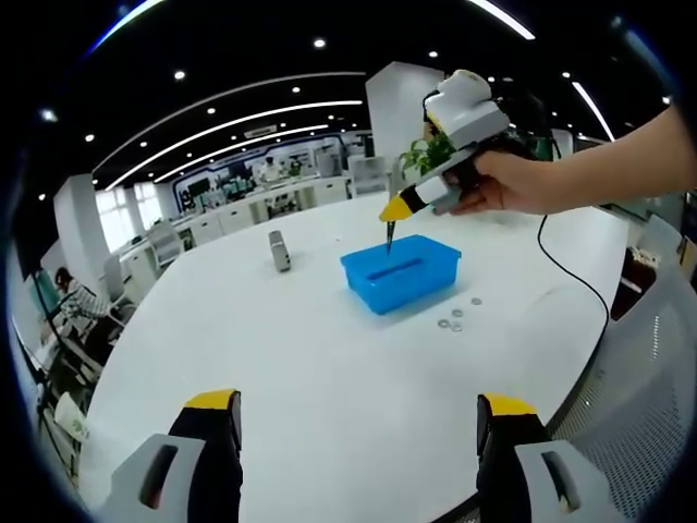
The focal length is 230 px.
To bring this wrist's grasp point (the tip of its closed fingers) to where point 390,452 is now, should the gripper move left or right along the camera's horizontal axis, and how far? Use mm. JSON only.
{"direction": "right", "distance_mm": 22}

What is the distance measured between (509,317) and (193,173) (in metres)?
6.076

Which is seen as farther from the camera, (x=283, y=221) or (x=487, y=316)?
(x=283, y=221)

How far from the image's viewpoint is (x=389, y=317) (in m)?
0.317

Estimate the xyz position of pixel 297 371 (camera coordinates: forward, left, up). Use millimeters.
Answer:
(252, 75, -104)

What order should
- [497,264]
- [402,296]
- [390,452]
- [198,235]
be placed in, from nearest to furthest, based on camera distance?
[390,452] < [402,296] < [497,264] < [198,235]

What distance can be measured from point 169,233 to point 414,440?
9.872ft

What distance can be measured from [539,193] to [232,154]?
5.795 m

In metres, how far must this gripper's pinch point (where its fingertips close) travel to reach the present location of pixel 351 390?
0.121

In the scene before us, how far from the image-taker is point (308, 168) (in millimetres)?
4771

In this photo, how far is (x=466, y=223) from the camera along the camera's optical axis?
620 mm

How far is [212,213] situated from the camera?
2.141 meters

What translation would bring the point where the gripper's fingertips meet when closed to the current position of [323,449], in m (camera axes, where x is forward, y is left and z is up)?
(0.051, 0.037, -0.091)

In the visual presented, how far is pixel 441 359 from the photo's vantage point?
24.0 centimetres

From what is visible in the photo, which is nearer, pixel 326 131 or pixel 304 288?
pixel 304 288

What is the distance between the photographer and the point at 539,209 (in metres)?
0.164

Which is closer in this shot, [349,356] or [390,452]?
[390,452]

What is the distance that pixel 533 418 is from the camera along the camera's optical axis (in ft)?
0.204

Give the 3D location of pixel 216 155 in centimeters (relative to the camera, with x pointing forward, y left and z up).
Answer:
(396.0, 337.0, 298.1)

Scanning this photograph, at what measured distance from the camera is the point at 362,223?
28.10 inches

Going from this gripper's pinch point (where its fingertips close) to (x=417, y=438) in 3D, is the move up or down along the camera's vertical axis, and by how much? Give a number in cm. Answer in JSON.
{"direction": "down", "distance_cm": 7.9}

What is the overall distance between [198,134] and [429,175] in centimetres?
516.6

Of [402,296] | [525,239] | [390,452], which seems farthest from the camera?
[525,239]

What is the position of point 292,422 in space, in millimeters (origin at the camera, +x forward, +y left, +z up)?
(193, 68, -139)

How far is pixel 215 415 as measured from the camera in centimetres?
7.0

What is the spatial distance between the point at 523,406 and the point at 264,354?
0.294m

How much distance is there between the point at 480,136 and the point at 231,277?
57.5cm
